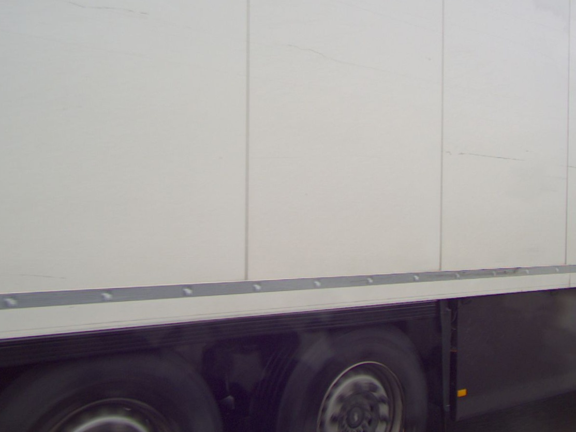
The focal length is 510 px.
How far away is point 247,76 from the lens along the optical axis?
2211 mm

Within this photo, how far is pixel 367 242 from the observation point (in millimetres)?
2595

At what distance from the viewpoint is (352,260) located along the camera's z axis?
2442mm

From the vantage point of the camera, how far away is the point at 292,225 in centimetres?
232

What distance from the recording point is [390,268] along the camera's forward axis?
269 centimetres

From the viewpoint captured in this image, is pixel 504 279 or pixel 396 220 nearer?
pixel 396 220

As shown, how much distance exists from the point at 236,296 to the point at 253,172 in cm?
52

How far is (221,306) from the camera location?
7.00ft

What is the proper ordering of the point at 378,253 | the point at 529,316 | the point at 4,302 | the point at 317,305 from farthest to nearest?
the point at 529,316 → the point at 378,253 → the point at 317,305 → the point at 4,302

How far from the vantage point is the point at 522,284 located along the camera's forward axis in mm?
3090

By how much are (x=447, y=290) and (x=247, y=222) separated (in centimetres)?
130

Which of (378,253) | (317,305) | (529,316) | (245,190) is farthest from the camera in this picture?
(529,316)

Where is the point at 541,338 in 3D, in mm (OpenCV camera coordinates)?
(1521, 706, 3068)

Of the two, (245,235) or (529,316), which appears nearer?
(245,235)

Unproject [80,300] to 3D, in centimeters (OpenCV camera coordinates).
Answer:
(-74, 29, 180)

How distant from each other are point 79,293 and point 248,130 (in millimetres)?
950

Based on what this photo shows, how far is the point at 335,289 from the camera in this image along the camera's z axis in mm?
2444

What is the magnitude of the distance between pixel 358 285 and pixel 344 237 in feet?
0.81

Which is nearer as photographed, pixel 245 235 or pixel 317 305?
pixel 245 235

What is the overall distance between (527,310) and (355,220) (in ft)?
5.55

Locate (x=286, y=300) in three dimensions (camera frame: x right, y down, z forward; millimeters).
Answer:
(-5, 373, 2321)

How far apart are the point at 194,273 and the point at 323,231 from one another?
0.69 m

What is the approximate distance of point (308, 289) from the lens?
235 centimetres
